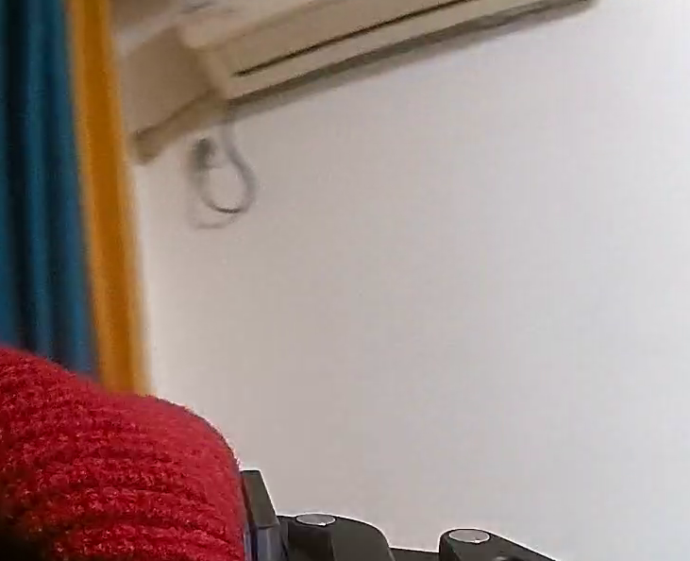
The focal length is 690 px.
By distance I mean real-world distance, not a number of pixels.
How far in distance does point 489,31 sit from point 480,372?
26.73 inches

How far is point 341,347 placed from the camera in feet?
4.459

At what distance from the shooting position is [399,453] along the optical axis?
128.6 cm

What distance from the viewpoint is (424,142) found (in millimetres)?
1389

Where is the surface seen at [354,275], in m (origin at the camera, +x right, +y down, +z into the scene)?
(0.019, -0.010, 1.381)

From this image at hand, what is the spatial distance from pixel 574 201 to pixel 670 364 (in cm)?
34.2

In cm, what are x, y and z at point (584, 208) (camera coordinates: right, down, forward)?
(45.1, -13.6, 127.2)

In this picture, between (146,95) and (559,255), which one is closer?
(559,255)

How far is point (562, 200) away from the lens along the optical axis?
1.287 metres

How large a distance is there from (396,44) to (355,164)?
0.276m

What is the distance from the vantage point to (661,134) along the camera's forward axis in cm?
124.6

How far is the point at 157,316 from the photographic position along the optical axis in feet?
4.894

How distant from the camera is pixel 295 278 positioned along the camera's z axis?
1415 mm

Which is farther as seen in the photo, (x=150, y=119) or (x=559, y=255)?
(x=150, y=119)

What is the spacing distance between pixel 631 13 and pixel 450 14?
383 mm

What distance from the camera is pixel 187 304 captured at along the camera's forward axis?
1.474 metres

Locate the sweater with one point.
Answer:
(57, 455)
